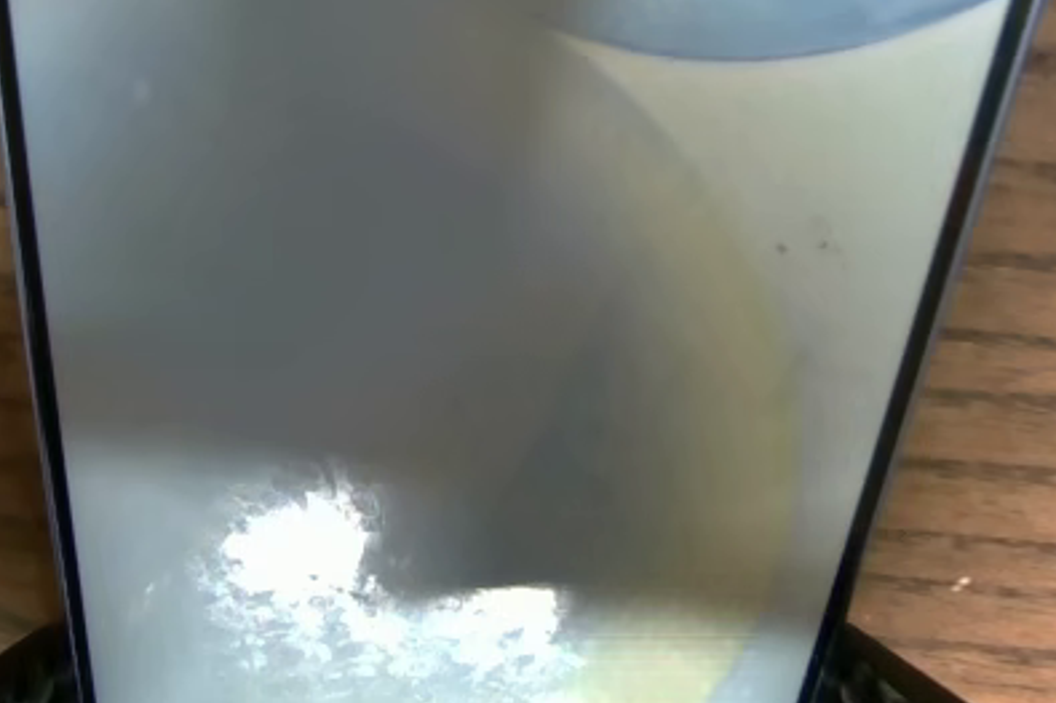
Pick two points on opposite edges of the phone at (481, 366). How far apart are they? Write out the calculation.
Physical size: about 7.4 cm
Endpoints: (30, 366), (920, 366)
Size in the image = 920 - 30 = 890 px
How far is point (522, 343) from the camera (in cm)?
7.0
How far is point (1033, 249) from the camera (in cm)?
7.7
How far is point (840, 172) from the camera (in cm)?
6.4
